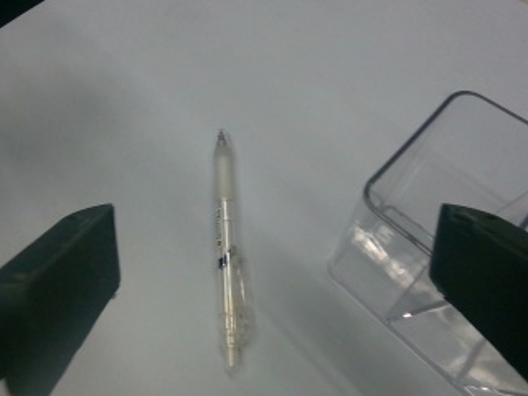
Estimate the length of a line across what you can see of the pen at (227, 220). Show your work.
Actual span ≈ 14.6 cm
Edges: (223, 132), (236, 366)
Span in the image = √((236 − 223)² + (366 − 132)²) = 234 px
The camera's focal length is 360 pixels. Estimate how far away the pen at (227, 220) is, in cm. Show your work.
Depth = focal length × actual span / span in the image = 360 × 14.6 / 234 = 22.5 cm
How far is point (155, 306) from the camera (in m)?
0.21
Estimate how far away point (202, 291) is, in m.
0.21
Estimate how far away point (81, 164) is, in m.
0.25
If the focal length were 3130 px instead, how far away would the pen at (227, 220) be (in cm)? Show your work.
Depth = focal length × actual span / span in the image = 3130 × 14.6 / 234 = 195.3 cm
